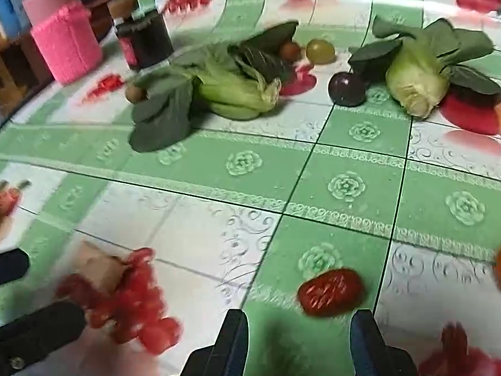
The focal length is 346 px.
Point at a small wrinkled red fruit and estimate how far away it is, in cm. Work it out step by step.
Pixel: (328, 292)
Edges: (299, 304), (364, 283)
Size in the image = sqrt((364 - 299)^2 + (304 - 283)^2) = 68 px
True size ≈ 2.9 cm
Depth = focal length * true size / size in the image = 346 * 2.9 / 68 = 14.8 cm
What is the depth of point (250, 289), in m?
0.163
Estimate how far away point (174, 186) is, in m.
0.211
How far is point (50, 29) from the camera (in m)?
0.295
